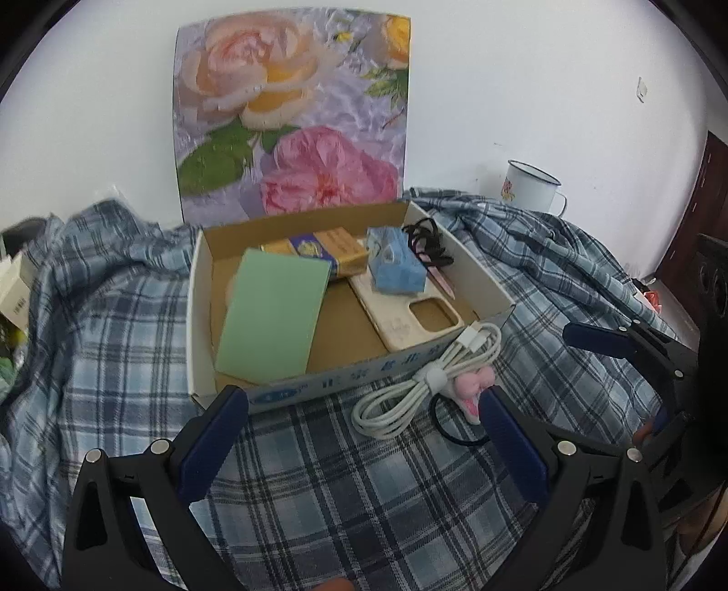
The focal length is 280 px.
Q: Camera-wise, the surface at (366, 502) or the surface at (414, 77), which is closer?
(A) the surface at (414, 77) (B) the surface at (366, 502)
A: (B)
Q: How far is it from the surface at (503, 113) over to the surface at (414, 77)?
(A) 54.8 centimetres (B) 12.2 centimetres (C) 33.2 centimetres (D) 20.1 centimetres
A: (D)
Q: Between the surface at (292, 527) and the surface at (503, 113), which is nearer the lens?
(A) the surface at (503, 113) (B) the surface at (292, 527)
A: (B)
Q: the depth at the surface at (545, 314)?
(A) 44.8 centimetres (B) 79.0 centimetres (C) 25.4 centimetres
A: (C)
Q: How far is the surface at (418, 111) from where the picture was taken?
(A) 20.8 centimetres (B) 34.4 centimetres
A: (B)
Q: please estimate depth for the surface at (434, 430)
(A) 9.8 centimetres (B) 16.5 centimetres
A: (B)
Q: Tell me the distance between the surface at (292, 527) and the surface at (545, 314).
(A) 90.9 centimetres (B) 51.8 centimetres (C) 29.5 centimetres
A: (C)
